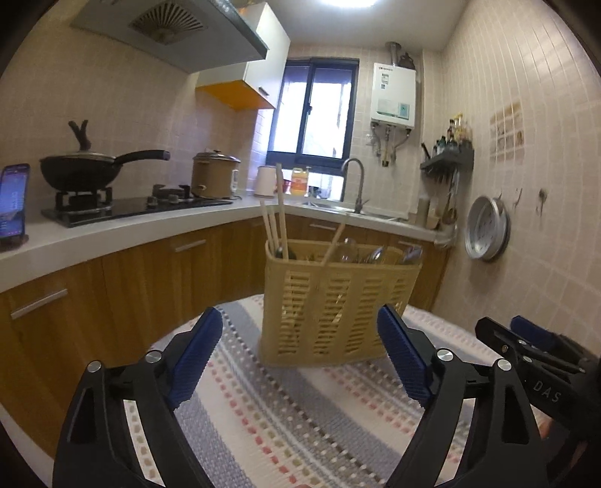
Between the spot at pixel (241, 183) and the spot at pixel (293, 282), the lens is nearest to the spot at pixel (293, 282).
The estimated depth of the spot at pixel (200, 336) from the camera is eighty-five millimetres.
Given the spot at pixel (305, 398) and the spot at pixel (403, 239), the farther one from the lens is the spot at pixel (403, 239).
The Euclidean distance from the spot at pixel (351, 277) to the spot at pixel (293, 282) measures sixty-one millimetres.
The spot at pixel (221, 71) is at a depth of one thousand five millimetres.
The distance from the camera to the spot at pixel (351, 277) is two hundred thirty-six millimetres.
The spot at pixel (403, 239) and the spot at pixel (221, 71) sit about one thousand four hundred forty-seven millimetres from each other.
